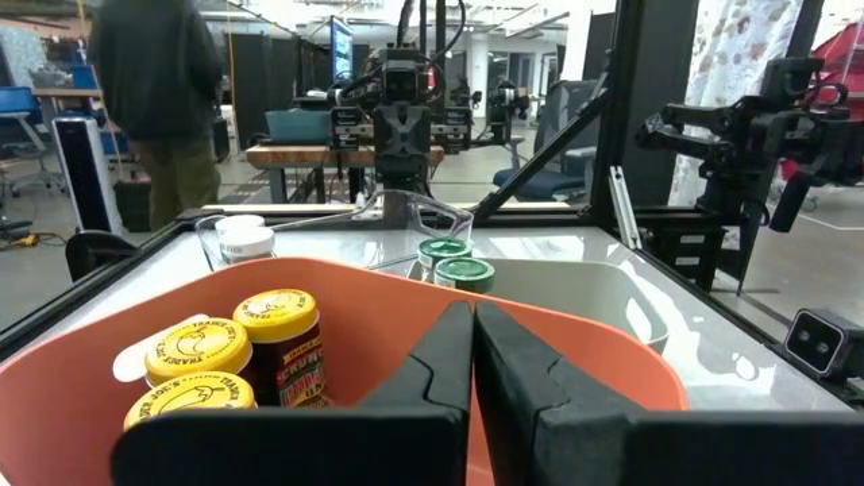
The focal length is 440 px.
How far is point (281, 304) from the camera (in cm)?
28.0
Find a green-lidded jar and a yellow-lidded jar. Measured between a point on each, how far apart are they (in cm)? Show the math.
Green-lidded jar: at (463, 272), depth ≈ 30.8 cm
Yellow-lidded jar: at (205, 344), depth ≈ 23.3 cm
Offset in the image plane ≈ 14.7 cm
Depth offset = 30.8 - 23.3 = 7.5 cm
Distance = √(offset in the image plane² + depth offset²) = √(14.7² + 7.5²) = 16.5 cm
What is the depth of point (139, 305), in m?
0.25
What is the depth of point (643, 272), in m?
0.60
